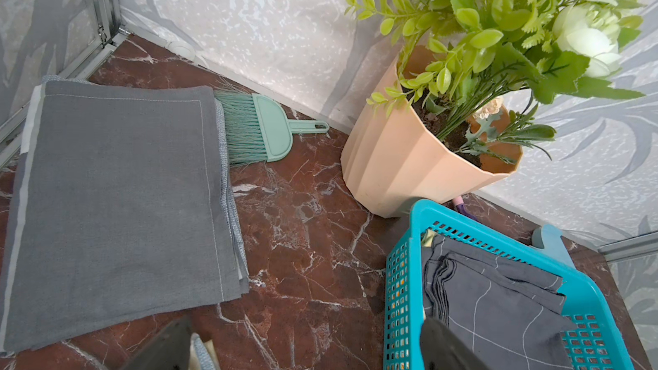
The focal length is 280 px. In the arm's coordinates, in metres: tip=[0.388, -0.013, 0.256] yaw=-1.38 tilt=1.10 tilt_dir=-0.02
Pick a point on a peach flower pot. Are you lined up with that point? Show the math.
Peach flower pot: at (400, 166)
Where the gripper would land if lowered straight down: (213, 359)
Gap right in the image ≈ 0.177 m
Gap up in the image ≈ 0.188 m
Image right, in the arm's axes = (cos(yaw), sin(yaw)) = (cos(-1.38), sin(-1.38)) = (0.190, -0.982)
Image up, in the arm's axes = (-sin(yaw), cos(yaw)) = (0.982, 0.190)
Move = gap right × image right + gap up × image up = 0.177 × (0.190, -0.982) + 0.188 × (0.982, 0.190) = (0.218, -0.138) m
Target = tip + move = (0.388, -0.013) + (0.218, -0.138) = (0.606, -0.151) m
Distance to move = √(0.218² + (-0.138)²) = 0.258 m
Lined up (within 0.02 m)? 0.258 ≥ 0.02, so no
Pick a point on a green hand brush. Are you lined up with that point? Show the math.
Green hand brush: at (260, 129)
Where the gripper would land if lowered straight down: (213, 359)
Gap right in the image ≈ 0.021 m
Gap up in the image ≈ 0.287 m
Image right, in the arm's axes = (cos(yaw), sin(yaw)) = (cos(-1.38), sin(-1.38)) = (0.190, -0.982)
Image up, in the arm's axes = (-sin(yaw), cos(yaw)) = (0.982, 0.190)
Move = gap right × image right + gap up × image up = 0.021 × (0.190, -0.982) + 0.287 × (0.982, 0.190) = (0.286, 0.034) m
Target = tip + move = (0.388, -0.013) + (0.286, 0.034) = (0.674, 0.021) m
Distance to move = √(0.286² + 0.034²) = 0.288 m
Lined up (within 0.02 m)? 0.288 ≥ 0.02, so no
